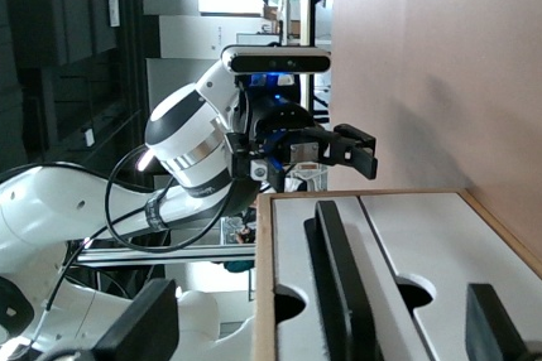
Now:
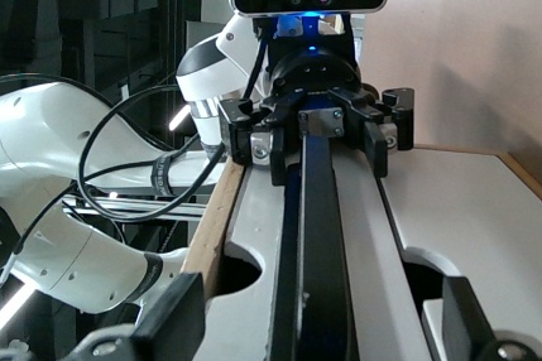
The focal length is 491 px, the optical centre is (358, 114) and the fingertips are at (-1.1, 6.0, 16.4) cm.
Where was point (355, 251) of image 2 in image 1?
[364, 279]
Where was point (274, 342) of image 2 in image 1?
[328, 343]
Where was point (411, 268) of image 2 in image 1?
[402, 287]
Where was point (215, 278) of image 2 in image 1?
[276, 310]
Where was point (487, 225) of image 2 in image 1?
[451, 251]
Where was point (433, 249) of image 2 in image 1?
[416, 272]
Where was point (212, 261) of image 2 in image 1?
[272, 299]
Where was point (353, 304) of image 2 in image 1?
[369, 315]
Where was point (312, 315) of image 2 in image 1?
[356, 321]
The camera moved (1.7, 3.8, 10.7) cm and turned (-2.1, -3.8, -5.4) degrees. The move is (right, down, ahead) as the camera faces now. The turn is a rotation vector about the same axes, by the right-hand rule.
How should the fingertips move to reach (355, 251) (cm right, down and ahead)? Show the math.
Match in image 1: (364, 279)
Lens distortion: small
Without the rotation = (364, 279) rotated by (2.1, 3.8, 5.4) degrees = (382, 261)
Parallax in x = 382 - 355 = 27 px
Pixels from centre = 382 - 358 = 24 px
Depth = (focal length · move right - pixels from centre · move ahead) / parallax = (491 · 1.7 - 24 · 10.7) / 27 = (834.7 - 256.8) / 27 = 577.9 / 27 = 21.4 cm
Right of the camera = (x - centre x) · depth / focal length = (355 - 358) · 21.4 / 491 = -0.1 cm
Down from the camera = (y - centre y) · depth / focal length = (251 - 114) · 21.4 / 491 = 6.0 cm
From the fingertips = (right, down, depth) - fingertips = (-0.1, 6.0, 21.4) - (-1.1, 6.0, 16.4) = (1.0, 0.0, 5.0) cm
Between the fingers? no
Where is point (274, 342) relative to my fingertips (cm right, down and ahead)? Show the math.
Match in image 1: (328, 343)
Lens distortion: small
Without the rotation = (328, 343) rotated by (2.1, 3.8, 5.4) degrees = (341, 319)
Parallax in x = 341 - 274 = 67 px
Pixels from centre = 341 - 358 = -17 px
Depth = (focal length · move right - pixels from centre · move ahead) / parallax = (491 · 1.7 - (-17) · 10.7) / 67 = (834.7 - (-181.9)) / 67 = 1016.6 / 67 = 15.2 cm
Right of the camera = (x - centre x) · depth / focal length = (274 - 358) · 15.2 / 491 = -2.6 cm
Down from the camera = (y - centre y) · depth / focal length = (342 - 114) · 15.2 / 491 = 7.1 cm
From the fingertips = (right, down, depth) - fingertips = (-2.6, 7.1, 15.2) - (-1.1, 6.0, 16.4) = (-1.5, 1.1, -1.2) cm
Between the fingers? maybe
